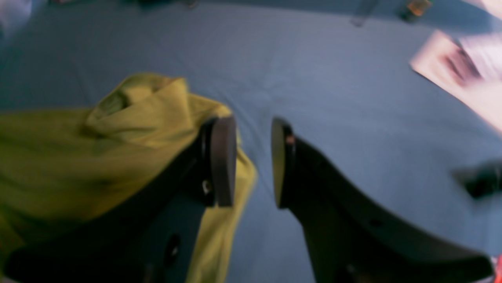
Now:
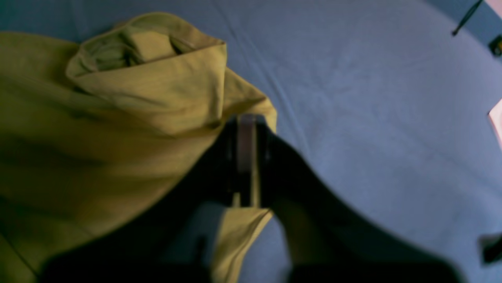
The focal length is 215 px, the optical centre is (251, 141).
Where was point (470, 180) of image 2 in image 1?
[416, 124]
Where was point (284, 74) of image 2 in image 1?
[230, 86]
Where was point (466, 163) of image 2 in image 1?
[407, 111]
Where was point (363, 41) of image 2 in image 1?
[287, 46]
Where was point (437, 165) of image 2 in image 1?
[378, 120]
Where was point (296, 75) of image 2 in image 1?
[240, 84]
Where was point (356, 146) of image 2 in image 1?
[300, 122]
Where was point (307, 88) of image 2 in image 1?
[250, 90]
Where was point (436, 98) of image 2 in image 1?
[361, 69]
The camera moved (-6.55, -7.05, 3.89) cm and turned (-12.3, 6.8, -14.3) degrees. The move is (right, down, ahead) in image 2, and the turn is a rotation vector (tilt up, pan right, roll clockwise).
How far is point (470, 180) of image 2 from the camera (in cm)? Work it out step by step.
Match in image 1: (416, 124)
Lens distortion: small
Without the rotation = (416, 124) rotated by (12.3, -6.8, 14.3) degrees = (386, 116)
Parallax in x = 386 − 470 = -84 px
Pixels from centre = 386 − 251 = 135 px
Depth = (focal length × move right − pixels from centre × move ahead) / parallax = (215 × (-6.55) − 135 × 3.89) / (-84) = (-1408.25 − 525.15) / (-84) = -1933.4 / (-84) = 23.0 cm
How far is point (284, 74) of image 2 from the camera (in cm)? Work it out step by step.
Match in image 1: (230, 86)
Lens distortion: small
Without the rotation = (230, 86) rotated by (12.3, -6.8, 14.3) degrees = (223, 25)
Parallax in x = 223 − 284 = -61 px
Pixels from centre = 223 − 251 = -28 px
Depth = (focal length × move right − pixels from centre × move ahead) / parallax = (215 × (-6.55) − (-28) × 3.89) / (-61) = (-1408.25 − (-108.92)) / (-61) = -1299.33 / (-61) = 21.3 cm
